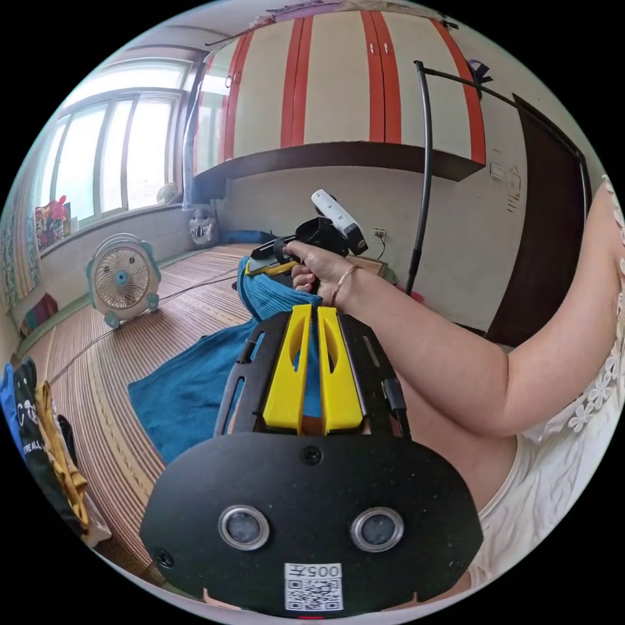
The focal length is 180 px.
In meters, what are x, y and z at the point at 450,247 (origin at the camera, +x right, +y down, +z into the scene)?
(1.078, -0.548, 1.156)

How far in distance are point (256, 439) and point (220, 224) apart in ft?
7.635

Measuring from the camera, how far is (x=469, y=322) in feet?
4.399

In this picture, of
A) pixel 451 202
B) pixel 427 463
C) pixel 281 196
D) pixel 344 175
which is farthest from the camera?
pixel 281 196

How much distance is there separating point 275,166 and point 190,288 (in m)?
1.242

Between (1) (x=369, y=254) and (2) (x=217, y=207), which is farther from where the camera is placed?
(2) (x=217, y=207)

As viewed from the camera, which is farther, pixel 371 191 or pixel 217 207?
pixel 217 207

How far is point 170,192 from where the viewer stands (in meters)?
1.300

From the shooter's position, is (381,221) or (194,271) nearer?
(194,271)

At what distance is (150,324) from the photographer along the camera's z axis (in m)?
0.530

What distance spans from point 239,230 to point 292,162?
0.874 m

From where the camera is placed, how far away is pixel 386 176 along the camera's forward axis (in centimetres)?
111.3

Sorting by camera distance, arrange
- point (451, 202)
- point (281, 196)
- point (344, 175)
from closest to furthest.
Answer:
point (451, 202), point (344, 175), point (281, 196)

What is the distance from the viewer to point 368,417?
0.206 feet

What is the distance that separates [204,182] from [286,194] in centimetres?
82.8

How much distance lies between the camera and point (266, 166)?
1213mm

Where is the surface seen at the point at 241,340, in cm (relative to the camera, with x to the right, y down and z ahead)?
(-19.8, 6.4, 47.6)

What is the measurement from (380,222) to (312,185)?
0.677 m

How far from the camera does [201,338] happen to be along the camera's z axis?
464mm

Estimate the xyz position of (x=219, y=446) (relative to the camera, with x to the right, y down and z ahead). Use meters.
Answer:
(-0.031, 0.042, 0.046)

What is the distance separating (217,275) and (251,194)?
1.233 metres

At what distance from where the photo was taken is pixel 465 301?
1289 mm

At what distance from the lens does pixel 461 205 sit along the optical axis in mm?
962
